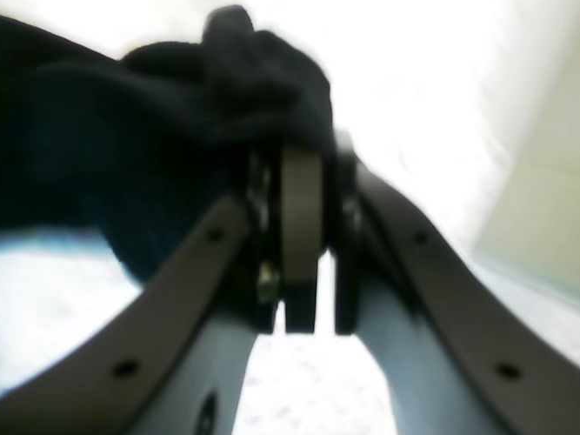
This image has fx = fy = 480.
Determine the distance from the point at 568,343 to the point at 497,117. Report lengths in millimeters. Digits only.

324

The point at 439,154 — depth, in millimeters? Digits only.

406

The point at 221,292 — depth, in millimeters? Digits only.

75

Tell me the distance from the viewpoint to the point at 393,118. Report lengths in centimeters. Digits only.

38

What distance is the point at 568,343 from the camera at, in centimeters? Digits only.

57

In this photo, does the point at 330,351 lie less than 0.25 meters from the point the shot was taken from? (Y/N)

N

